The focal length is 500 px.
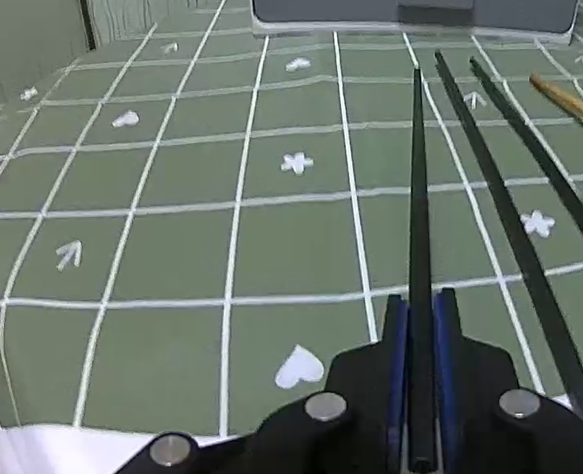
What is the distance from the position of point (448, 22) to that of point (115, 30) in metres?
0.705

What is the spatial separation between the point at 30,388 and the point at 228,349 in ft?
0.247

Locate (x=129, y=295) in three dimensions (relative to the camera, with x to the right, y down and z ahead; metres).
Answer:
(-0.061, 0.022, 0.178)

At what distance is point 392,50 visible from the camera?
297 millimetres

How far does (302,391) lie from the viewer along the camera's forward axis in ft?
0.483

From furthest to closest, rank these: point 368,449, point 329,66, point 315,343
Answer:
1. point 329,66
2. point 315,343
3. point 368,449

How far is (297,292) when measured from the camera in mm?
173

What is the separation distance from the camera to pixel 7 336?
0.550ft

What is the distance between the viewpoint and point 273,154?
0.229 metres

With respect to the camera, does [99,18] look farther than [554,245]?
Yes

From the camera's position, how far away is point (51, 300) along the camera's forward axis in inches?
7.03

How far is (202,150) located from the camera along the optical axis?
239mm

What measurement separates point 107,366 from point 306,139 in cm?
13.9

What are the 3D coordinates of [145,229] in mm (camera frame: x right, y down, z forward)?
(-62, -2, 202)

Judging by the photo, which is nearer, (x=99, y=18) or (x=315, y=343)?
(x=315, y=343)

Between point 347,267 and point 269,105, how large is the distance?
12.1 cm

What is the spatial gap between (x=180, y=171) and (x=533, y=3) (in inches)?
10.29

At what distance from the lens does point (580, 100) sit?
242mm

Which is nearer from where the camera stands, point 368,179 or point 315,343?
point 315,343

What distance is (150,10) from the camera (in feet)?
2.523

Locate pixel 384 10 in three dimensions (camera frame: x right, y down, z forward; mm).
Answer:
(59, -156, 312)

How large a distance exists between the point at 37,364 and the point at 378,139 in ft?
0.582

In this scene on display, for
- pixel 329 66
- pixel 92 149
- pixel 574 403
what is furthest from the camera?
pixel 329 66
